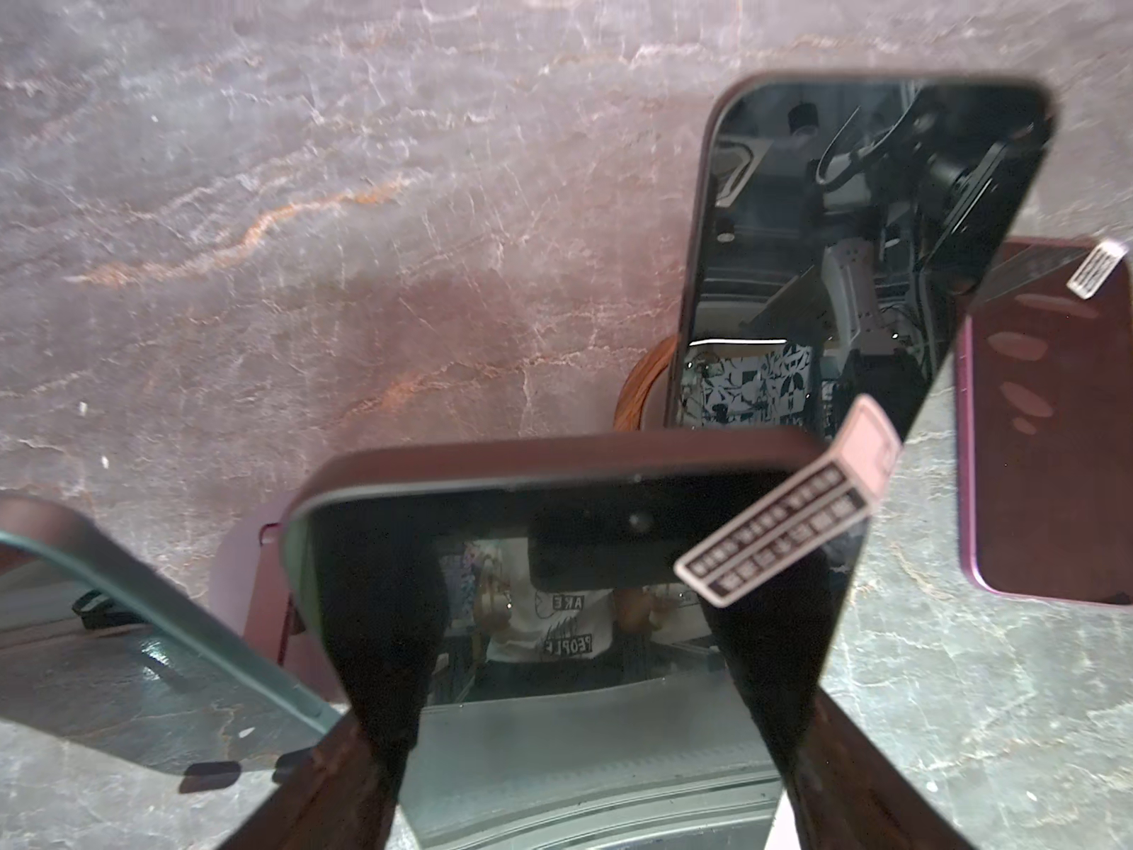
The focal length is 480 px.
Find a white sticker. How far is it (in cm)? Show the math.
Pixel: (828, 497)
Edge pixels: (705, 598), (894, 429)
Apparent size = √((894 − 705)² + (598 − 429)²) = 254 px
True size ≈ 3.0 cm
Depth = focal length × true size ÷ apparent size = 480 × 3.0 ÷ 254 = 5.7 cm
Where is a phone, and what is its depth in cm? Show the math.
Pixel: (1045, 367)
Edge pixels: (1045, 240), (1055, 598)
Apparent size = √((1055 − 1045)² + (598 − 240)²) = 358 px
True size ≈ 14.7 cm
Depth = focal length × true size ÷ apparent size = 480 × 14.7 ÷ 358 = 19.7 cm
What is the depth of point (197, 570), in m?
0.218
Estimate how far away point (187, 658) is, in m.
0.112
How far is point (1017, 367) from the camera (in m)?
0.210
